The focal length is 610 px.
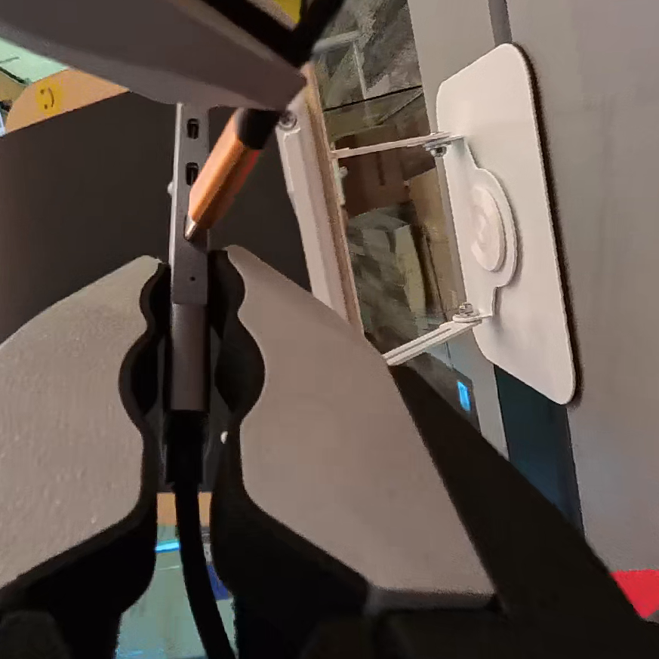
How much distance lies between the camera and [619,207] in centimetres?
32.8

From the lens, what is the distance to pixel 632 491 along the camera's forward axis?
385 millimetres

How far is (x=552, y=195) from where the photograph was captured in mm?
386

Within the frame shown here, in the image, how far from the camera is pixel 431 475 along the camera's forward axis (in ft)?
0.271

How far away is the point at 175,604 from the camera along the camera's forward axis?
4.841 m

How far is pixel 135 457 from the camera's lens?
0.247ft

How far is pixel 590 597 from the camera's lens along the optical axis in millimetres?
73

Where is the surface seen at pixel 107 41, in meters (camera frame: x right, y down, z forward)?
(-0.029, -0.038, 0.073)

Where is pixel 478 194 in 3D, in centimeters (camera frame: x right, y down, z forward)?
(9.5, -9.8, 45.8)

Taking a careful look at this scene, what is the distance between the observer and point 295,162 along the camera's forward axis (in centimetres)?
34.4

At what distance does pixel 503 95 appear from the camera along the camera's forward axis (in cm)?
40.5
